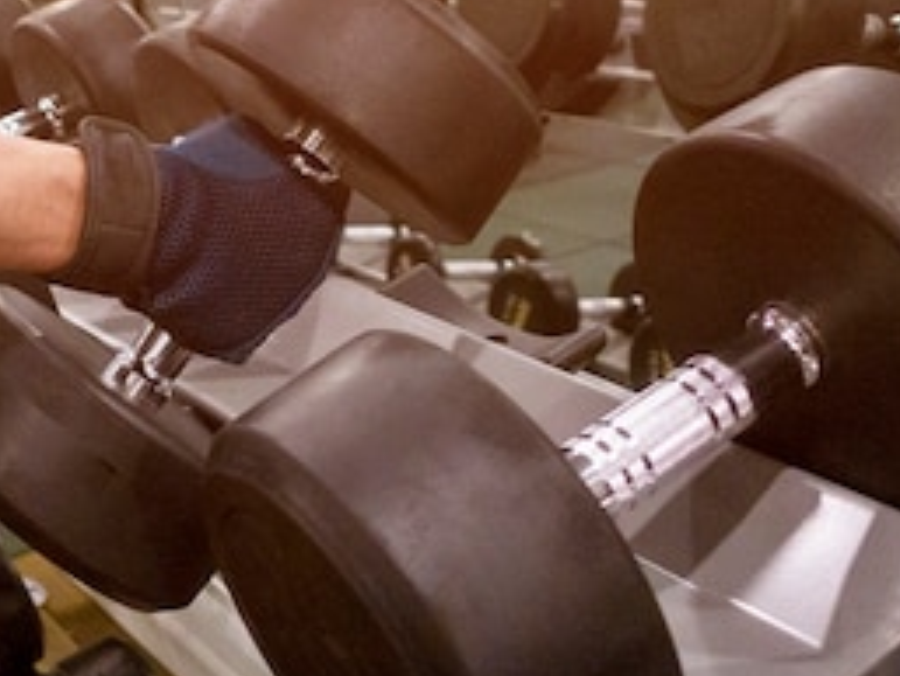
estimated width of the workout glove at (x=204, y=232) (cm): 9.4
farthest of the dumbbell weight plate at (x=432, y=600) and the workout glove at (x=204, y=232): workout glove
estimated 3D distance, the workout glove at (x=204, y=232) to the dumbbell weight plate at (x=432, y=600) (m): 0.177
